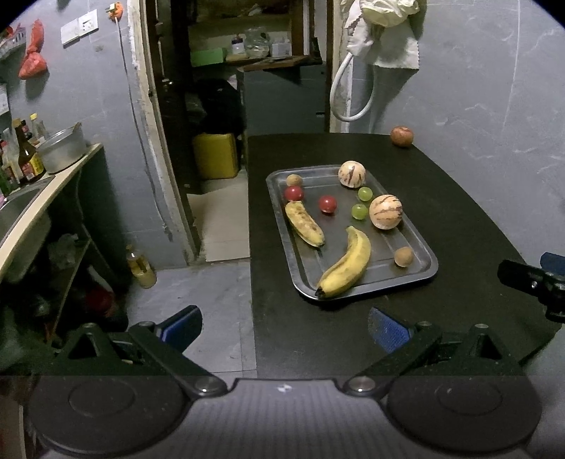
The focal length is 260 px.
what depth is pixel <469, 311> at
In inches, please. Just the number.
11
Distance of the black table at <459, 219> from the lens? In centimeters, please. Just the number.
41
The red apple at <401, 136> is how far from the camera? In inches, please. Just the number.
24
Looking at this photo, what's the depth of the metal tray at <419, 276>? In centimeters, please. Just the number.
30
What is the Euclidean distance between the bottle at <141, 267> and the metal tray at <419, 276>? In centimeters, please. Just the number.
125
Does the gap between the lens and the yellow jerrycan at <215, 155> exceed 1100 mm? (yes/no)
Yes.
